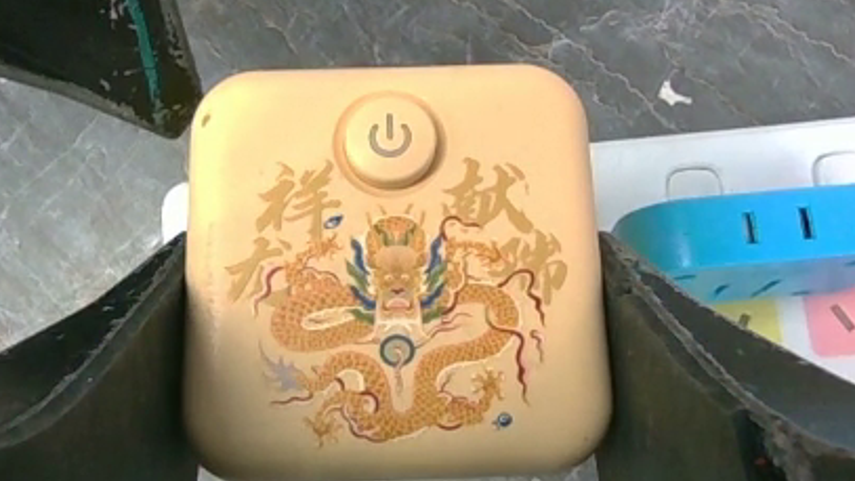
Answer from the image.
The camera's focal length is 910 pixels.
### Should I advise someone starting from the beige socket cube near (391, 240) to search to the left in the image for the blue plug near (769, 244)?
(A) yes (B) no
(B)

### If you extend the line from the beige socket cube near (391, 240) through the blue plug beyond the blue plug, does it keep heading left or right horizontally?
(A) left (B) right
(B)

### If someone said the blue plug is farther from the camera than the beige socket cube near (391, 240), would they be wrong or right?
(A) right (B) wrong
(A)

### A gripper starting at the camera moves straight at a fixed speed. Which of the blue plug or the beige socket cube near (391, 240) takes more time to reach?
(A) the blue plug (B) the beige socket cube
(A)

